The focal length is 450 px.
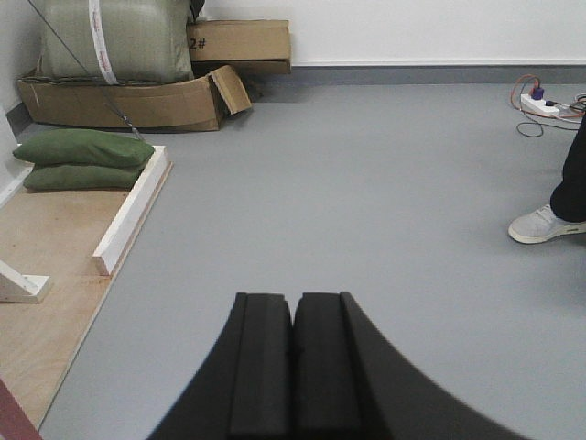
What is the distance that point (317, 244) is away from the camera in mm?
1506

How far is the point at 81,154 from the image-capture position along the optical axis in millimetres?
1692

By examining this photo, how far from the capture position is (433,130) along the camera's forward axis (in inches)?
83.57

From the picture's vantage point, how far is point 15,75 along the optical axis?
2.140 meters

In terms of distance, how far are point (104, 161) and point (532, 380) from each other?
4.984ft

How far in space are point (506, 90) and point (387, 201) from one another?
126.0cm

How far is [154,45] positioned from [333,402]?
6.729ft

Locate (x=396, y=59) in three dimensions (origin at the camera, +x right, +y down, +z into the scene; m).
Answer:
(0.566, -0.795, 2.486)

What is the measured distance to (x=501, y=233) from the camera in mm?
1534

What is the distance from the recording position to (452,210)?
1.640 metres

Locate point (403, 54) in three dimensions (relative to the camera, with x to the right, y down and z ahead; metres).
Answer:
(0.597, -0.814, 2.470)

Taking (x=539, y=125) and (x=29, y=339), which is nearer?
(x=29, y=339)

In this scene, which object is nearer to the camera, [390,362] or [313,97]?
[390,362]

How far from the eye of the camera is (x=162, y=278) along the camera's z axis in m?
1.398

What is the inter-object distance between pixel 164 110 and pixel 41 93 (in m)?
0.549

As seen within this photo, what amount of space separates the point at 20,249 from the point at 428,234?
1347 millimetres

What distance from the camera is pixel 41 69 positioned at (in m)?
1.966

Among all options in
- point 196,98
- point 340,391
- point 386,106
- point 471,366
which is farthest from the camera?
point 386,106

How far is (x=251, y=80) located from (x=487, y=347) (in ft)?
6.078

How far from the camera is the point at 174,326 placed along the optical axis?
124.7 centimetres

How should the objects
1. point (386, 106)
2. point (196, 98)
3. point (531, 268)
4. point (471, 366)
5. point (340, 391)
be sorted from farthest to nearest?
point (386, 106), point (196, 98), point (531, 268), point (471, 366), point (340, 391)

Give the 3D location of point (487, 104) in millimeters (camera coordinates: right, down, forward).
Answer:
(990, -516, 2332)

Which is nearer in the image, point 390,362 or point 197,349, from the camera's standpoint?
point 390,362
